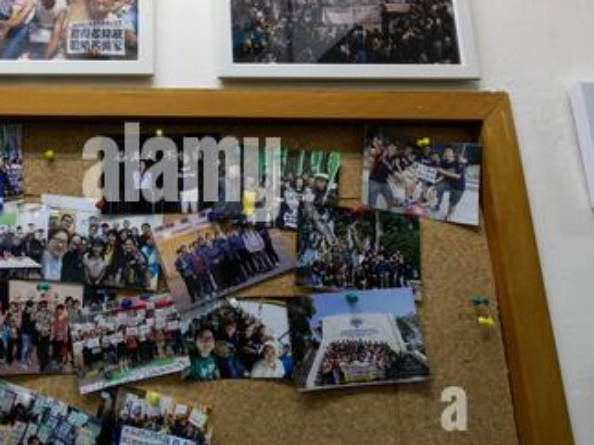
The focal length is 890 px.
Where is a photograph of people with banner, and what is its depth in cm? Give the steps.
Pixel: (356, 339)
Opposite edges: (292, 339), (420, 339)
Span in the image = 420 - 292 = 128 px
Real span: about 14.9 cm
Distance from the camera = focal length * real span / span in the image = 890 * 14.9 / 128 = 103.6 cm
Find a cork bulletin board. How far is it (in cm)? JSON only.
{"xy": [261, 401], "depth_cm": 101.3}
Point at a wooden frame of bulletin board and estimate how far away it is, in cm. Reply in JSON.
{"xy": [198, 108], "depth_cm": 106.9}
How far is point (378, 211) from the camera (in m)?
1.064
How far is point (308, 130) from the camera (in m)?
1.089
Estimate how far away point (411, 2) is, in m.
1.129
